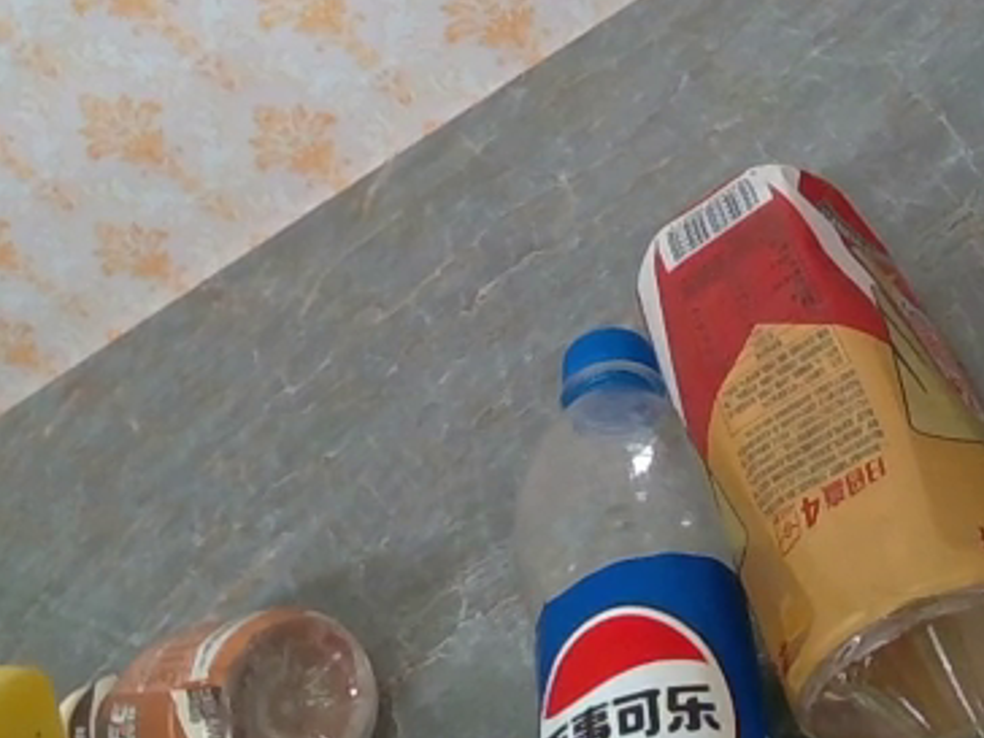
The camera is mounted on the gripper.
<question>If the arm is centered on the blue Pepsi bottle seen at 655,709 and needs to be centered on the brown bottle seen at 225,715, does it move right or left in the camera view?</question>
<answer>left</answer>
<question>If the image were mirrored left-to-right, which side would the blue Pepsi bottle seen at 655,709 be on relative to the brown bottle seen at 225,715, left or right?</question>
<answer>left</answer>
